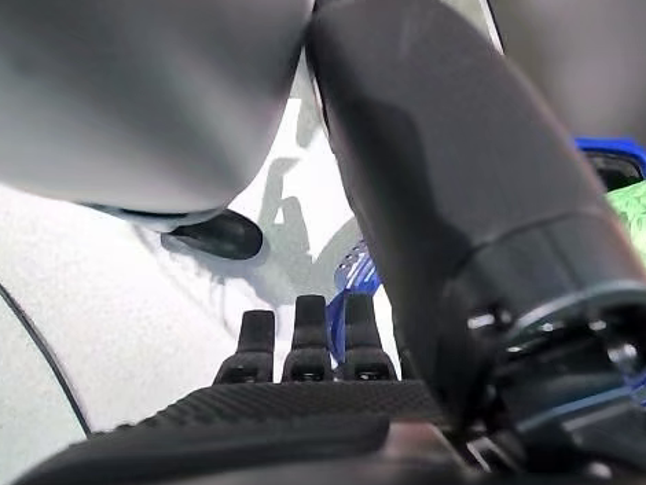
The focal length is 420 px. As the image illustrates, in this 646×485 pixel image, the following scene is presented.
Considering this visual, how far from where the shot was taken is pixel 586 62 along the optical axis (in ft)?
1.461

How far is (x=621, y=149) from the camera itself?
0.328m

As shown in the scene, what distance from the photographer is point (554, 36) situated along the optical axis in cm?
48.6

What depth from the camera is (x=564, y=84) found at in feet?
1.613

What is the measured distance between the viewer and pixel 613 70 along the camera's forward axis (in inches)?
16.14

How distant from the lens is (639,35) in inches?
14.45

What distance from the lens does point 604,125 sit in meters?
0.443
